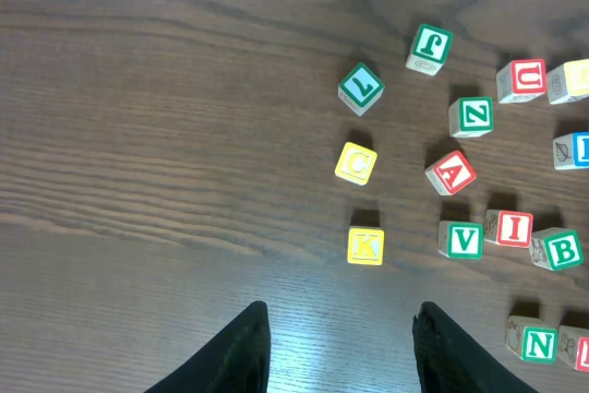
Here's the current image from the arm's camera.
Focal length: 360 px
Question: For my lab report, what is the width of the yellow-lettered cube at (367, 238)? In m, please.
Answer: Looks like 0.030 m.

